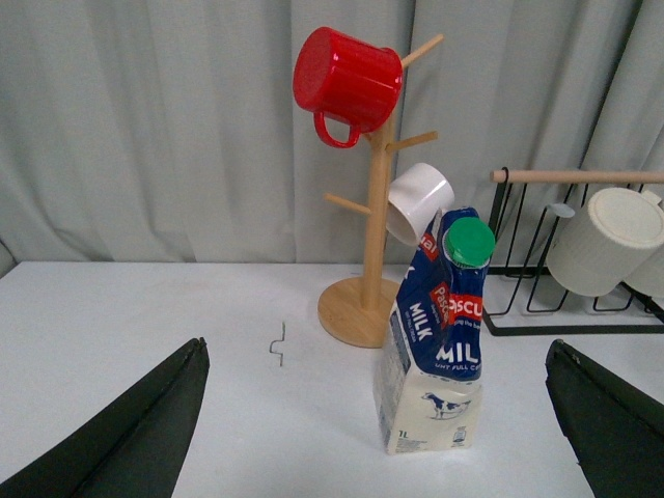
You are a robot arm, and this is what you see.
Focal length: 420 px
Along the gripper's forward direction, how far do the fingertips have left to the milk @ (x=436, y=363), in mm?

124 mm

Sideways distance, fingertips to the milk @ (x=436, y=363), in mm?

Right by 61 mm

